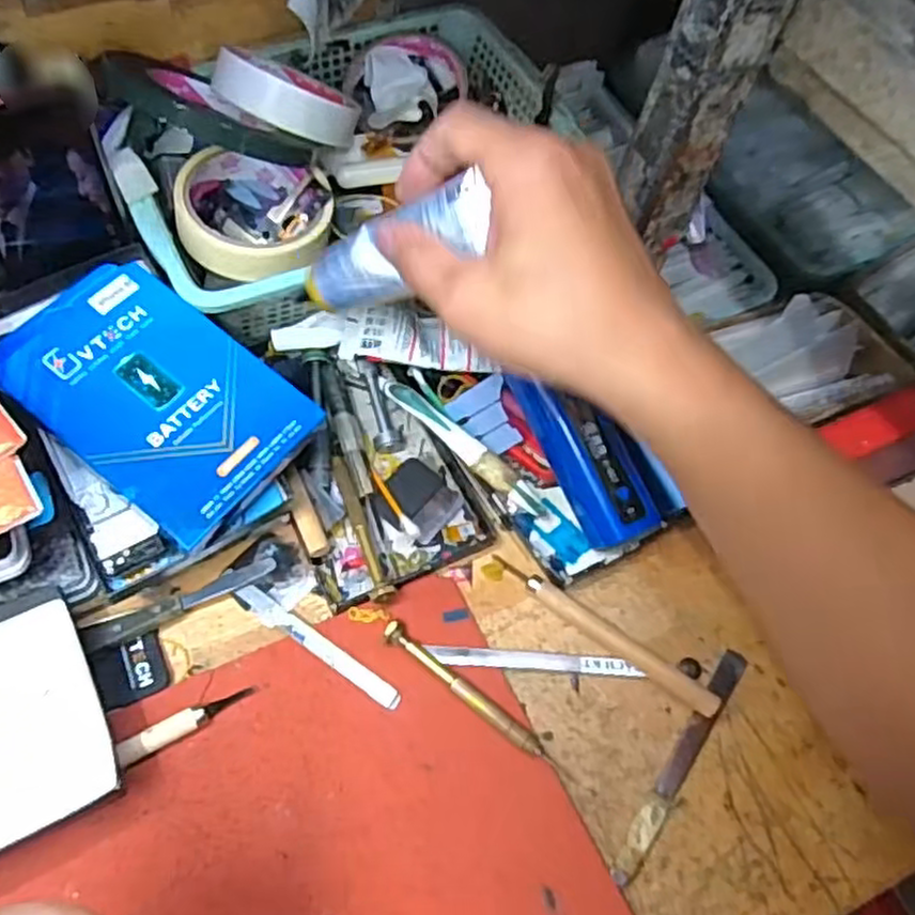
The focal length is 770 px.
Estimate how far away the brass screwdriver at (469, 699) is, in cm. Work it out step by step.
Edge pixels: (386, 624), (551, 763)
True size across the view ≈ 10.6 cm
Apparent size = √((551 - 386)² + (763 - 624)²) = 216 px
Distance = focal length × true size / apparent size = 770 × 10.6 / 216 = 37.8 cm
